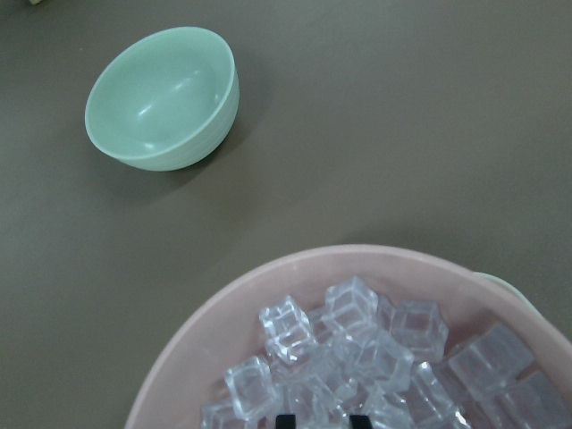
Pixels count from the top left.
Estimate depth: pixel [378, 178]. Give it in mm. Close to 312mm.
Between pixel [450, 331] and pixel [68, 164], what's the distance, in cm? It comes to 38.0cm.
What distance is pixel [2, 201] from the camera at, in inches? Estimated at 16.3in.
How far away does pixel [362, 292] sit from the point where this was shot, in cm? Somewhere near 20.2cm.
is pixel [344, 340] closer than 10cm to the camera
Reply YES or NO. NO
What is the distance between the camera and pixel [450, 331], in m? Its depth is about 0.200m.
